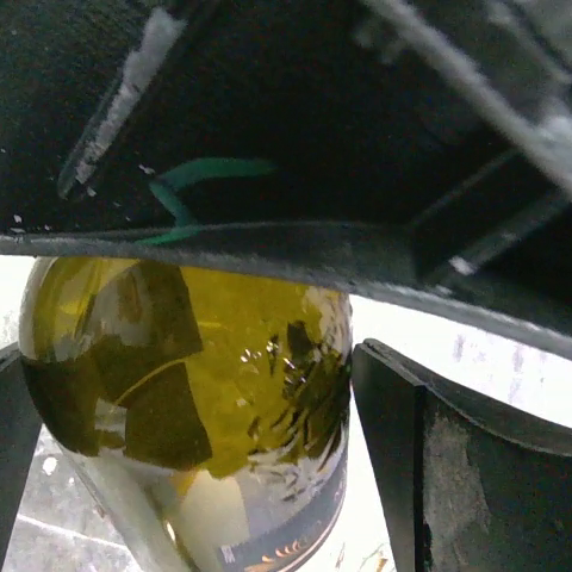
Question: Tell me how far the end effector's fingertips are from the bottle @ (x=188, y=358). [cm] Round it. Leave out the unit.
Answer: 5

